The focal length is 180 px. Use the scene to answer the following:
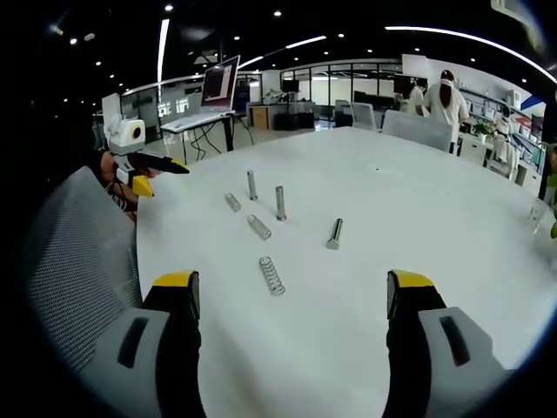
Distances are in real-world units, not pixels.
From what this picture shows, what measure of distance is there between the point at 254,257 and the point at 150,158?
28.1 centimetres

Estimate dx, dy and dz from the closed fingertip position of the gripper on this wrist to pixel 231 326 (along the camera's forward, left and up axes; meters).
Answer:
(0.029, 0.060, -0.067)

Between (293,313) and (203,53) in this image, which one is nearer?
(293,313)

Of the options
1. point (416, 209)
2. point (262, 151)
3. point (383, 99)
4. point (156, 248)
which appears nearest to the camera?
point (156, 248)

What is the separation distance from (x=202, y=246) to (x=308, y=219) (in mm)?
188

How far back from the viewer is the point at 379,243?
0.256m

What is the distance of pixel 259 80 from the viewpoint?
5.132 meters

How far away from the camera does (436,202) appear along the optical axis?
0.353 metres

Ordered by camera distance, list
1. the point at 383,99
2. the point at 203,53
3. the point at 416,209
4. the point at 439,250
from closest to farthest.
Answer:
1. the point at 439,250
2. the point at 416,209
3. the point at 383,99
4. the point at 203,53

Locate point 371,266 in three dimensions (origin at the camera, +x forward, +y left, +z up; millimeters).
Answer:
(217, -114, -86)

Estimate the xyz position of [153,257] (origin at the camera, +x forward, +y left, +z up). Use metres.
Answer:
(0.240, 0.218, -0.092)

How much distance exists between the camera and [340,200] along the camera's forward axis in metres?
0.381

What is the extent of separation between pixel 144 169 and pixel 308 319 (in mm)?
379

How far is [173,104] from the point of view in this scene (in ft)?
14.521

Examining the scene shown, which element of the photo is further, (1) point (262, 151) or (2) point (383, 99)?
(2) point (383, 99)

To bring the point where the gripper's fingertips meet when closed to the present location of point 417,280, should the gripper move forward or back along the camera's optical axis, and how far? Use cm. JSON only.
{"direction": "back", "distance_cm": 6.7}

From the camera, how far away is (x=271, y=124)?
4.472m

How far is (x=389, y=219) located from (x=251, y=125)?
5.217m

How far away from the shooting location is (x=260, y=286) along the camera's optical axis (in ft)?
0.668

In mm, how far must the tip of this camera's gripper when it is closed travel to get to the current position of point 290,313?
71

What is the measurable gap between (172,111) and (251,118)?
8.568 ft

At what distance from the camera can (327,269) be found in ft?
0.729

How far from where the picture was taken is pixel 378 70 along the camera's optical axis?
362.7 cm

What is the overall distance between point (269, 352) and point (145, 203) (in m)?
0.477

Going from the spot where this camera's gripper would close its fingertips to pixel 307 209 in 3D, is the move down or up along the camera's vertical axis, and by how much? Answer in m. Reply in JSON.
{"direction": "up", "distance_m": 0.048}

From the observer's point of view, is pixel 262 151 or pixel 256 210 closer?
pixel 256 210

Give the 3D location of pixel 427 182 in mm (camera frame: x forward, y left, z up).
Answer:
(459, -451, 62)
